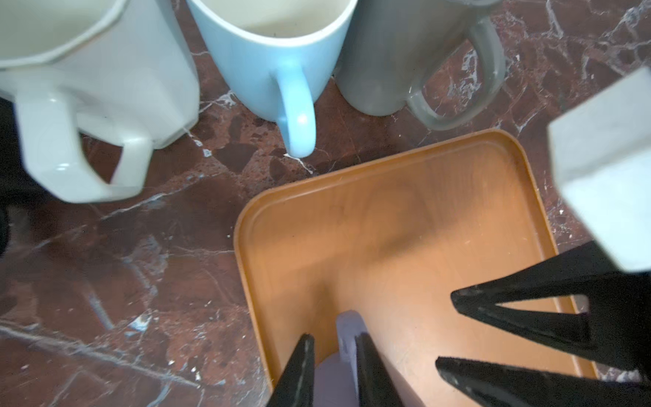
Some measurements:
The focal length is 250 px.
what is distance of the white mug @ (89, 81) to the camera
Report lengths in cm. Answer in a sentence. The distance from the camera to the white mug @ (89, 81) is 9.8 cm.
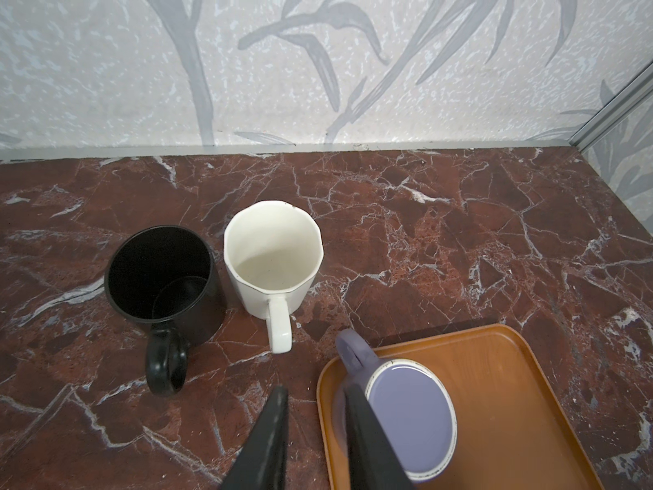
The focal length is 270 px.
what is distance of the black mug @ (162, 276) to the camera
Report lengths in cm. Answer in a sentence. The distance from the camera to the black mug @ (162, 276) is 28.2 cm.
